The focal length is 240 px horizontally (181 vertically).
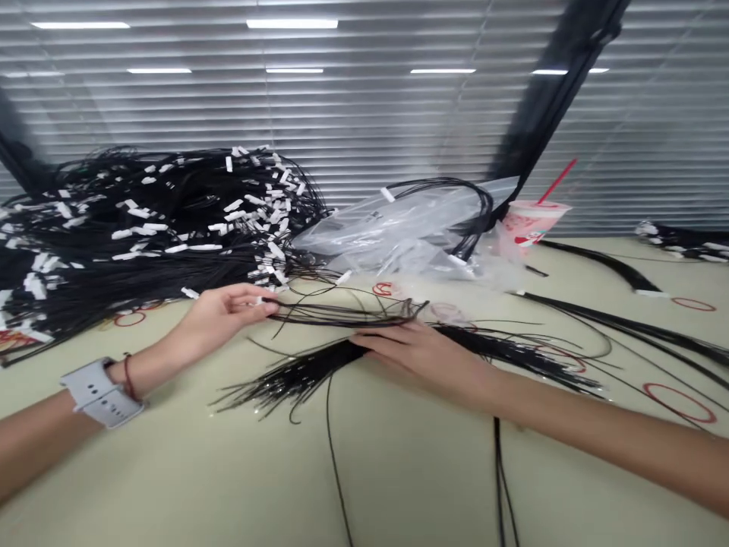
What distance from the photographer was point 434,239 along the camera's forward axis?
0.423 metres

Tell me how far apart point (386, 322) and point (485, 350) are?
0.486 feet

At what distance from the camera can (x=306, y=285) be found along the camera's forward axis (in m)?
0.389

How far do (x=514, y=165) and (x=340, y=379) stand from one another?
64.8cm

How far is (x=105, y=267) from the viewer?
25.6 centimetres

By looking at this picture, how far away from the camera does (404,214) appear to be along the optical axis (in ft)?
1.281

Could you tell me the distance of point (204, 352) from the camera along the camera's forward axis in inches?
6.86

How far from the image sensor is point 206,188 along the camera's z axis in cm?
34.5

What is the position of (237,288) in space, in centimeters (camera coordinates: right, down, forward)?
(-13.2, 2.2, 22.3)

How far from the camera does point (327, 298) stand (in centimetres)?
36.1

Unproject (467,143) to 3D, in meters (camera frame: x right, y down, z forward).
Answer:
(0.268, -0.473, 0.744)

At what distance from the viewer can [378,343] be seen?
0.246 metres

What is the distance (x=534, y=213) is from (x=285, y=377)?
0.542 m

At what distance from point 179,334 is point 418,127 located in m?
0.841

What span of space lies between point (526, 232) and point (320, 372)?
508 mm

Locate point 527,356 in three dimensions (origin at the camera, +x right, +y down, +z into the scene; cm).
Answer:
(16.8, 12.0, 31.0)

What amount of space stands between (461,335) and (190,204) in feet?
1.478

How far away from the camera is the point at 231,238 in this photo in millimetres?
319

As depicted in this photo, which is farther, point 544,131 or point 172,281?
point 544,131
